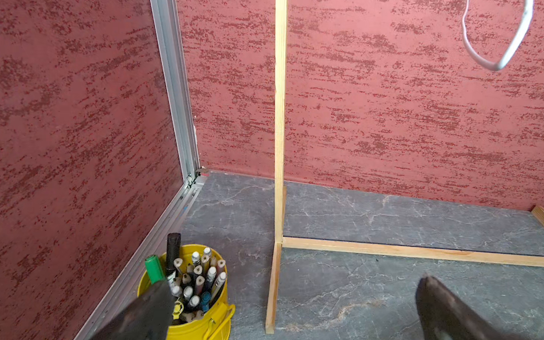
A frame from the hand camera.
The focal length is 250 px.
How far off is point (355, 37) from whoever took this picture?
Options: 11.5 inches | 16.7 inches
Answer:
16.7 inches
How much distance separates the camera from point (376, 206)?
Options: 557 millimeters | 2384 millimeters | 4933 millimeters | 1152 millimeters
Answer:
557 millimeters
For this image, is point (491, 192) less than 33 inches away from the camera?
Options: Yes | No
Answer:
Yes
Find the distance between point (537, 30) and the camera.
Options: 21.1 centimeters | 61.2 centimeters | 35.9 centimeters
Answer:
35.9 centimeters
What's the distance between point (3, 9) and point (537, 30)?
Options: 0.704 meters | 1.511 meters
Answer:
0.704 meters
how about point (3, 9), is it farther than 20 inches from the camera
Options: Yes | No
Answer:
No
